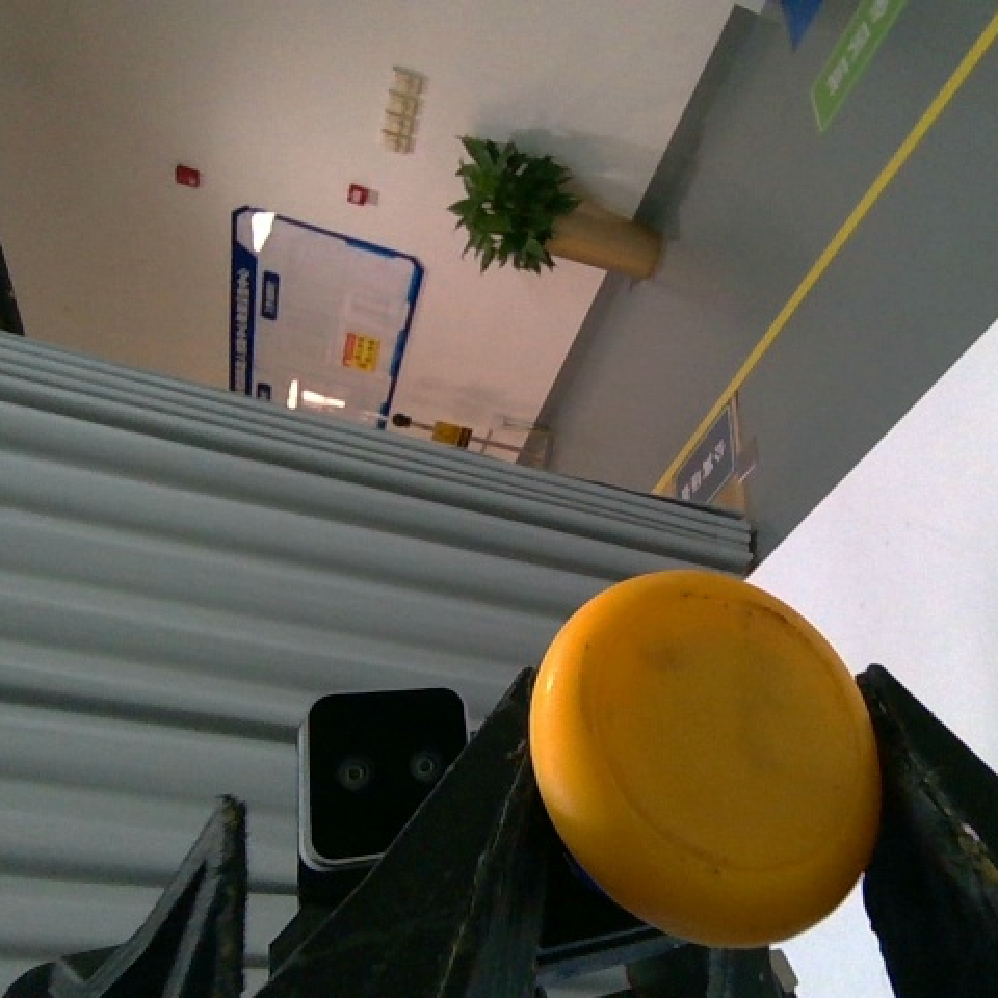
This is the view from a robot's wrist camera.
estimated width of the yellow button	0.033 m.
